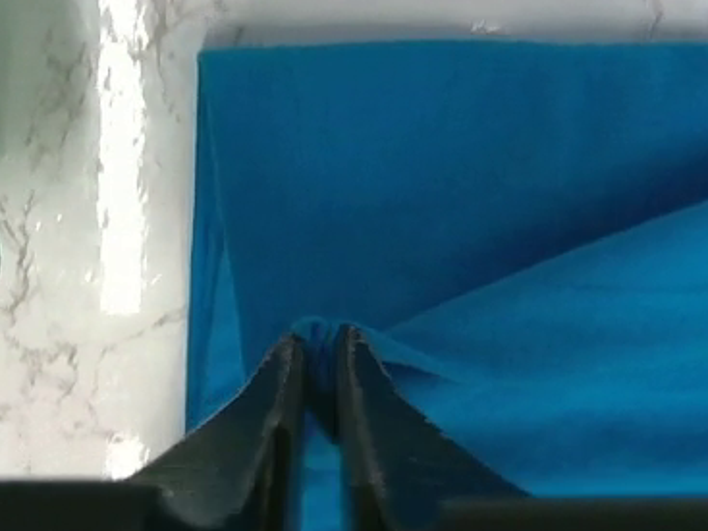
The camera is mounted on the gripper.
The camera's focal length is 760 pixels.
The distance between the lens and point (199, 344) is twenty-two centimetres.
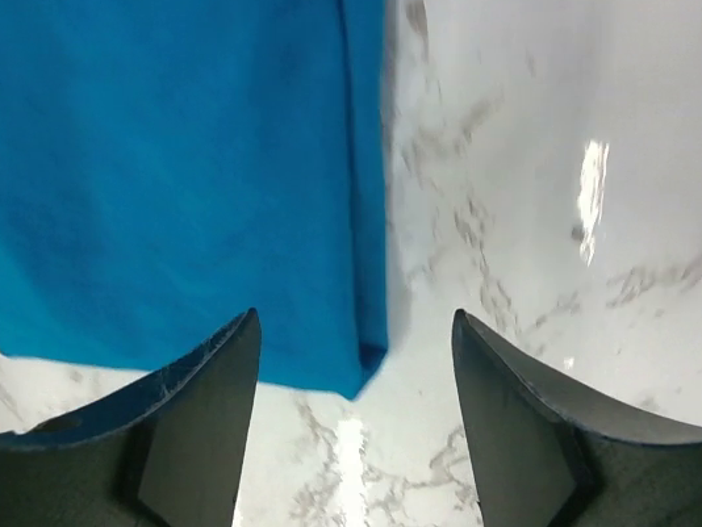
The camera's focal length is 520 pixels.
The distance between the lens and the blue t-shirt at (155, 136) is twenty-one centimetres.
